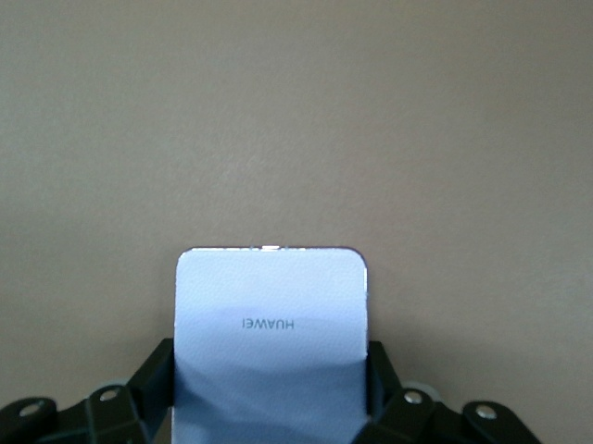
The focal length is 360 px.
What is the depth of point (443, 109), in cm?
16.7
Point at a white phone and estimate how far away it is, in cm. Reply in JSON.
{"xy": [271, 318], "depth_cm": 14.0}
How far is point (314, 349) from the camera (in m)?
0.14
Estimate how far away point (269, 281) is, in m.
0.14
